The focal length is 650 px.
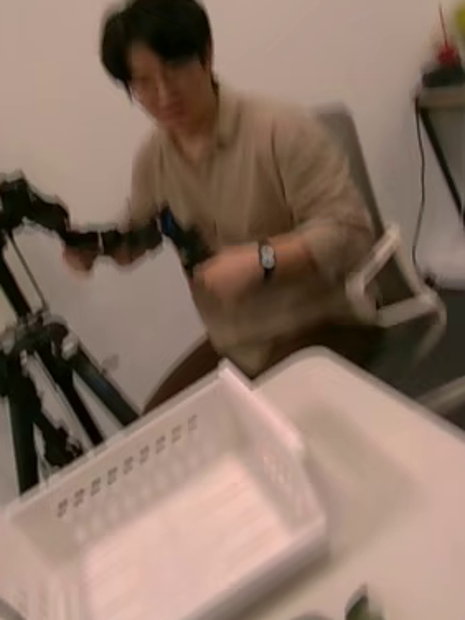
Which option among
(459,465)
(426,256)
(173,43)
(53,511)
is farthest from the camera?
(426,256)

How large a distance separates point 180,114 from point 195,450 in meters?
0.60

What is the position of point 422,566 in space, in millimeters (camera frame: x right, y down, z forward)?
(178, 240, 627)

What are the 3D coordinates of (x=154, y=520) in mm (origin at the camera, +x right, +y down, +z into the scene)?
(-103, 275, 860)

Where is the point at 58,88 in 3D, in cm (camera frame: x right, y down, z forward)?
(-56.1, -71.6, 202.9)

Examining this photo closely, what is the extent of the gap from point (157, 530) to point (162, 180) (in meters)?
0.72

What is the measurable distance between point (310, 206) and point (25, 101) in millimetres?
1245

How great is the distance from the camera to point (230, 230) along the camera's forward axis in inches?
49.53

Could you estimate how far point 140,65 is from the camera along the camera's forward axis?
3.475ft

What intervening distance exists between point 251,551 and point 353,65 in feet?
6.67

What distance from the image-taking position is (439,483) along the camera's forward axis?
704 mm

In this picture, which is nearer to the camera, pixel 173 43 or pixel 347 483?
pixel 347 483

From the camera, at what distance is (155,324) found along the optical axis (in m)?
2.33

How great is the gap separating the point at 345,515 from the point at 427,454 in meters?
0.12

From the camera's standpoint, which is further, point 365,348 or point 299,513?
point 365,348

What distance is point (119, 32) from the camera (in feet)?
3.46

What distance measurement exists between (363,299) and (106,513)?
2.190 feet

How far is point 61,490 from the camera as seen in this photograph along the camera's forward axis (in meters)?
0.84

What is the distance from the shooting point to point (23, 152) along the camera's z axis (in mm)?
2054

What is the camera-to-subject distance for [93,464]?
2.761ft

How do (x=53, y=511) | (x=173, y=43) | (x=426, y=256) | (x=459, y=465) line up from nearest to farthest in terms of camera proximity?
(x=459, y=465), (x=53, y=511), (x=173, y=43), (x=426, y=256)

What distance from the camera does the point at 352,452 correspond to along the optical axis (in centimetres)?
81.3

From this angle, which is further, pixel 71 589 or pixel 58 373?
pixel 58 373
